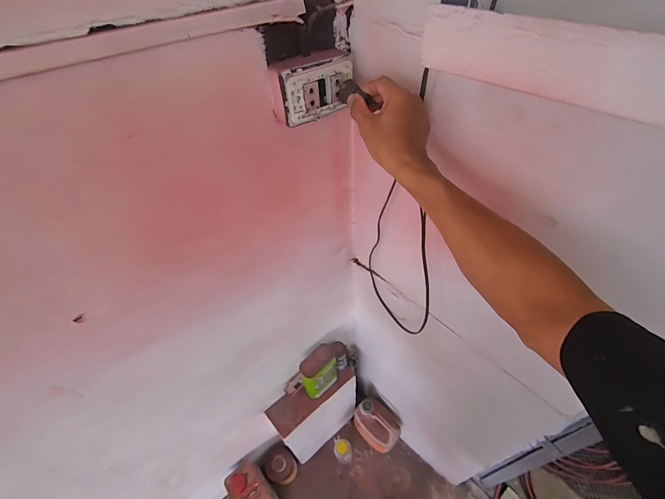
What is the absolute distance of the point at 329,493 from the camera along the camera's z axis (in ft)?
4.02

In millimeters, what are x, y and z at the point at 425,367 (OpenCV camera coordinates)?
(258, 327, 856)

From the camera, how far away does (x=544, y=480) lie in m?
1.23

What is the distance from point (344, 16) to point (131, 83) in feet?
1.03

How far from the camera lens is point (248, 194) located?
544 mm

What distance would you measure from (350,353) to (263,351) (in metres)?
0.44

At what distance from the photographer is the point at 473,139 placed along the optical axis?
16.49 inches

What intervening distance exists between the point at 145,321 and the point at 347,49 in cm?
56.6

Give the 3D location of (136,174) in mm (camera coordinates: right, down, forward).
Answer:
(-270, -104, 426)

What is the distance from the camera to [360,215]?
712 millimetres

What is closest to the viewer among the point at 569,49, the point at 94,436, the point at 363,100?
the point at 569,49

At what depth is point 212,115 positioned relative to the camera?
1.403ft

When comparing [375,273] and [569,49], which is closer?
[569,49]

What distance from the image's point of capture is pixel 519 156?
1.267ft

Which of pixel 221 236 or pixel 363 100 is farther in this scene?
pixel 221 236

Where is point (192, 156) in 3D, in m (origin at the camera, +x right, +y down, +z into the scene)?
(-0.206, -0.137, 0.454)

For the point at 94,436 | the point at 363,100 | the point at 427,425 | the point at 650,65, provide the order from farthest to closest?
1. the point at 427,425
2. the point at 94,436
3. the point at 363,100
4. the point at 650,65

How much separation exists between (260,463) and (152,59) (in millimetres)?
1292

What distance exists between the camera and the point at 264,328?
0.79 m

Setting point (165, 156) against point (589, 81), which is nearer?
point (589, 81)

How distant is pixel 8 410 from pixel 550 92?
79.7 centimetres

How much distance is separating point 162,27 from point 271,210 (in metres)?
0.31

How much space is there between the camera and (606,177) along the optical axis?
332 millimetres
